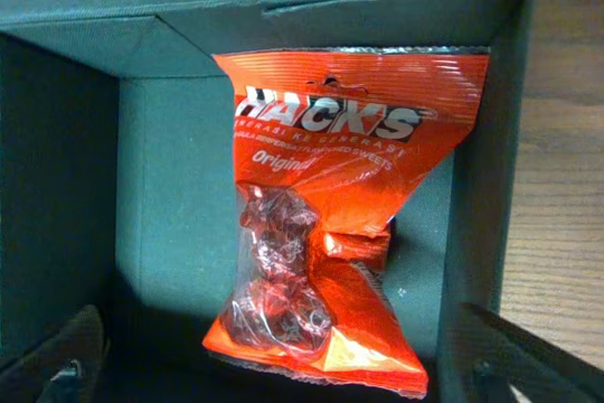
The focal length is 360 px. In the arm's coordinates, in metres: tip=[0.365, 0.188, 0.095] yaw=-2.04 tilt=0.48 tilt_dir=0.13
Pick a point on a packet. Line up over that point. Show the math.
Packet: pixel (330, 224)
Spot straight below the gripper: (307, 283)
Gap right in the image ≈ 0.009 m
Gap up in the image ≈ 0.024 m
Image right, in the arm's axes = (cos(yaw), sin(yaw)) = (cos(-2.04), sin(-2.04)) = (-0.452, -0.892)
Image up, in the arm's axes = (-sin(yaw), cos(yaw)) = (0.892, -0.452)
Move = gap right × image right + gap up × image up = 0.009 × (-0.452, -0.892) + 0.024 × (0.892, -0.452) = (0.017, -0.019) m
New position = tip + move = (0.365, 0.188) + (0.017, -0.019) = (0.382, 0.169) m
Distance to move = √(0.017² + (-0.019)²) = 0.025 m
Lined up before the move (within 0.02 m)? 0.025 ≥ 0.02, so no
